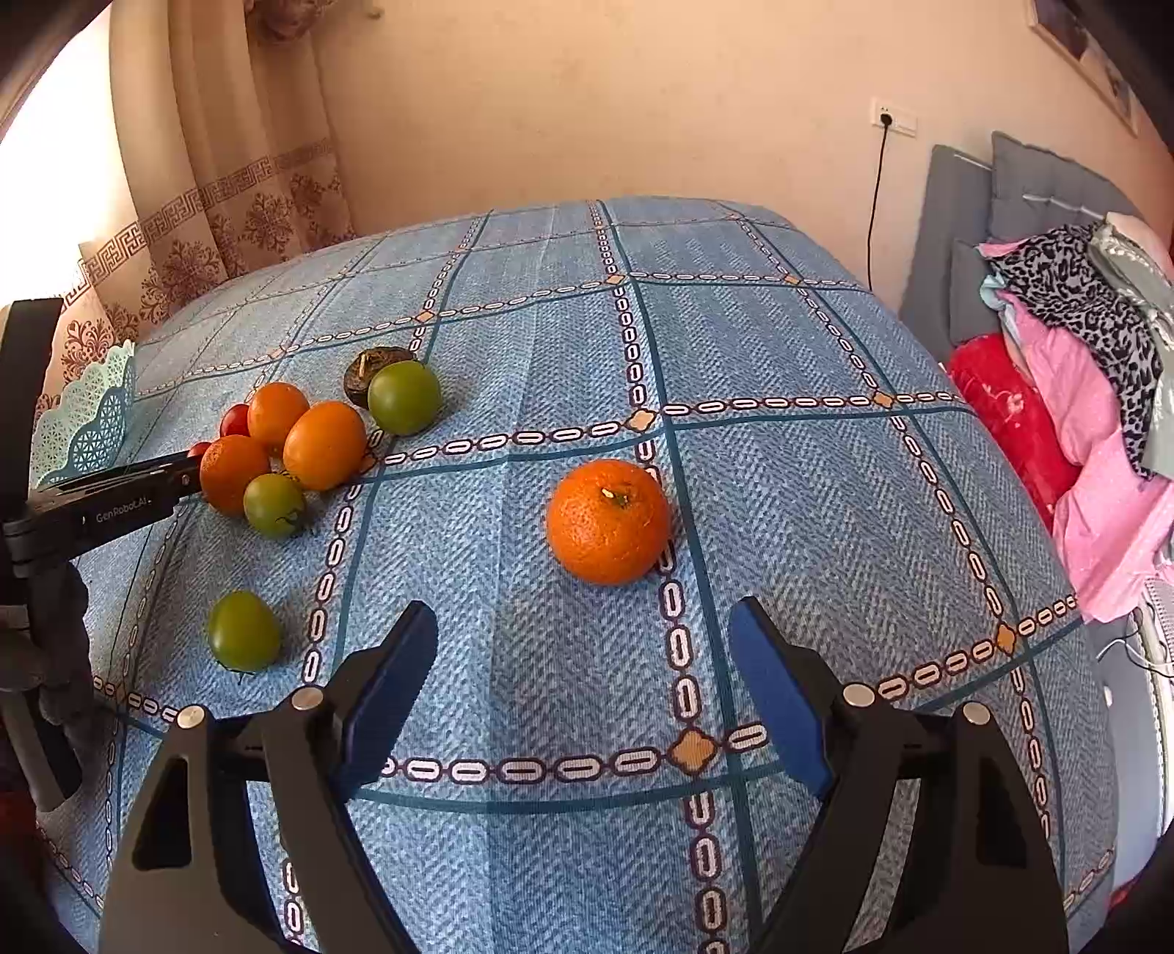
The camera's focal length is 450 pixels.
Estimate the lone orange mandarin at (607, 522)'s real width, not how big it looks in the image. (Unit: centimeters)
Something like 3.9 cm.
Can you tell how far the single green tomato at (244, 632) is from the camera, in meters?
That's 0.117 m.
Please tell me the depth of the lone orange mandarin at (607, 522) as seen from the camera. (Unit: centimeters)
The depth is 12.8 cm.
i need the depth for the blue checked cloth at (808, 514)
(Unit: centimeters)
15.0 cm.
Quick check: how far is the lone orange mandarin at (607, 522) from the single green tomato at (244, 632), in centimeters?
Somewhere around 13.0 cm.
